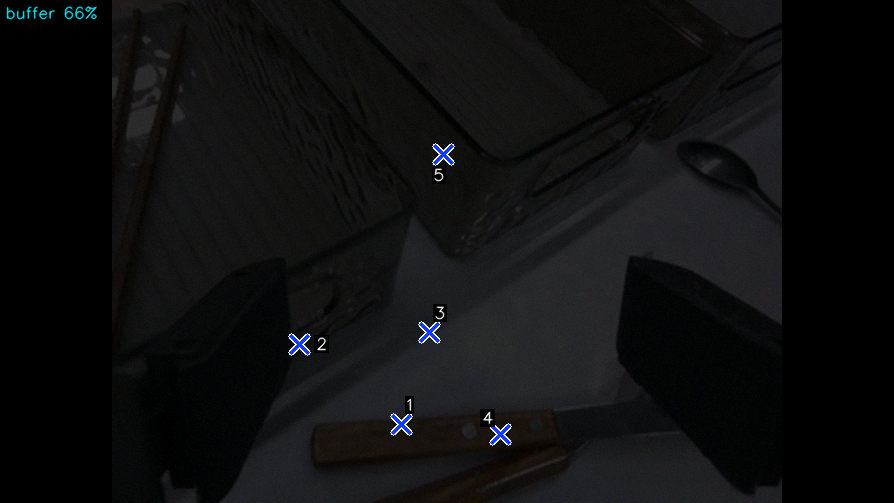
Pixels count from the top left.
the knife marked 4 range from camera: 7.1 in
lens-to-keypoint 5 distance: 7.5 in
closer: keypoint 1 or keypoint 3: keypoint 1
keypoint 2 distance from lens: 7.2 in
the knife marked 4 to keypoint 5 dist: 4.6 in
